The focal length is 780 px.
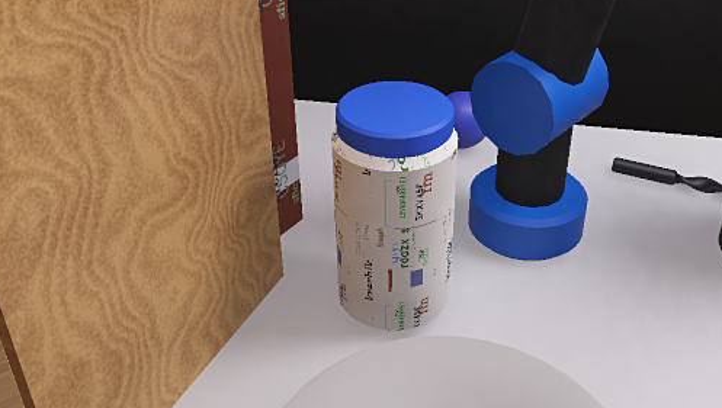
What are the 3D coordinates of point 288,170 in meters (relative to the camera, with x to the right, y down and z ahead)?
(-0.049, -0.023, 0.536)

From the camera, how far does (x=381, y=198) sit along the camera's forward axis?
1.358 ft

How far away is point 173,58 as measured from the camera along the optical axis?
1.181ft

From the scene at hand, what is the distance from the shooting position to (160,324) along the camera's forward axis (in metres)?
0.404

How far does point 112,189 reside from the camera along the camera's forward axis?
34.5 centimetres

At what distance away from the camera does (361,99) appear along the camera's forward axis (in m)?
0.427

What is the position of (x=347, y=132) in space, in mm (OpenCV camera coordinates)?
(-7, -37, 407)

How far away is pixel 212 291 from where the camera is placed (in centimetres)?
44.3

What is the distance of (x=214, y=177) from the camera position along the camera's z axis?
16.37 inches

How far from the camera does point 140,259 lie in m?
0.376
